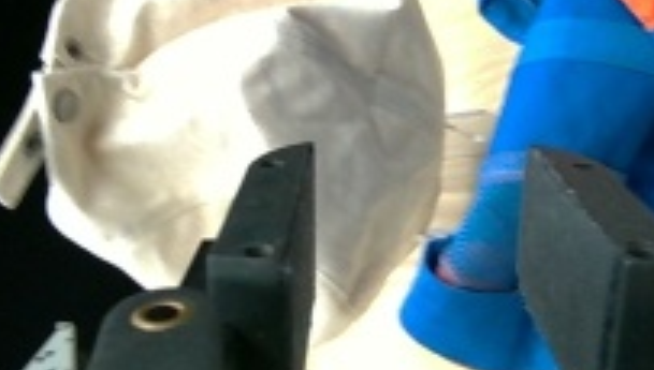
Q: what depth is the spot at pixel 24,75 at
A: 1296 millimeters
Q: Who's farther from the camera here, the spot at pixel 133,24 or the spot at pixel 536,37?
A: the spot at pixel 133,24
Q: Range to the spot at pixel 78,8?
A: 277 millimeters
